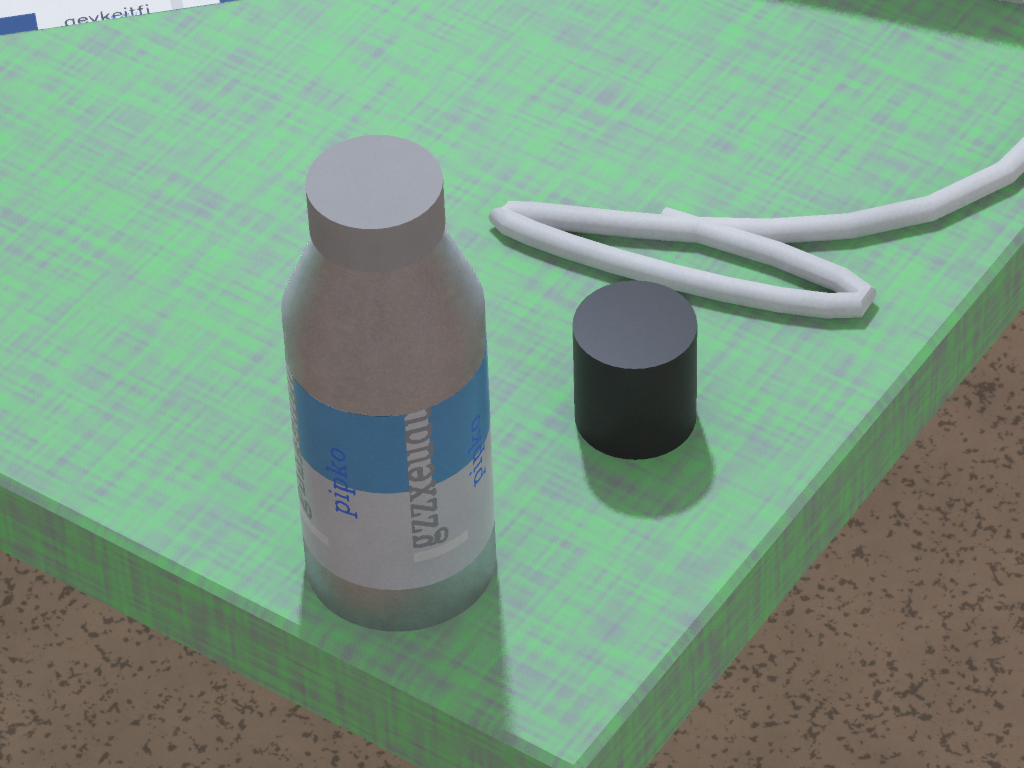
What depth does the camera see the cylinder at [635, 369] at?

967 mm

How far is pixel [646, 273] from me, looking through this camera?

1027 mm

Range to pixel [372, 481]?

916 mm

